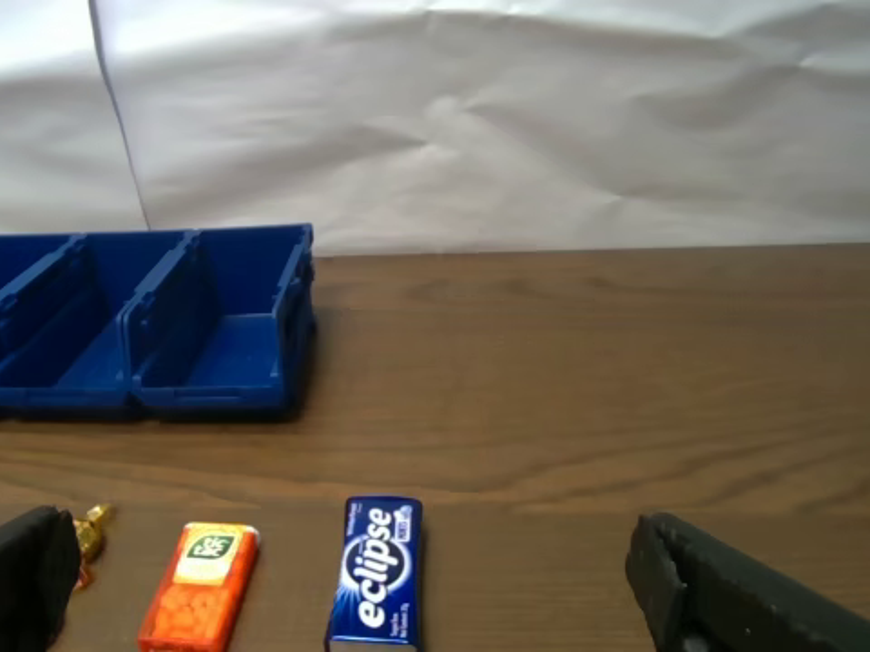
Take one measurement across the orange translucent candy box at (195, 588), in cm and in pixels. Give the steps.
True size ≈ 3.8 cm
Endpoints: (163, 578), (239, 603)
Size in pixels = √((239 - 163)² + (603 - 578)²) = 80 px
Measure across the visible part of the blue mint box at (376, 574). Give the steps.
True size ≈ 3.4 cm
Endpoints: (339, 574), (419, 574)
Size in pixels = 419 - 339 = 80 px
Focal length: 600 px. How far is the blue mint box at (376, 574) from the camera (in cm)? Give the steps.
Depth = focal length · true size / size in pixels = 600 · 3.4 / 80 = 25.5 cm
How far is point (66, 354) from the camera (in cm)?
45.1
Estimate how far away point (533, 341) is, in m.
0.458
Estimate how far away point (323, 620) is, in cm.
26.7
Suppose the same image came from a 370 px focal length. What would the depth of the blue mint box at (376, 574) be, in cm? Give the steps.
Depth = focal length · true size / size in pixels = 370 · 3.4 / 80 = 15.7 cm
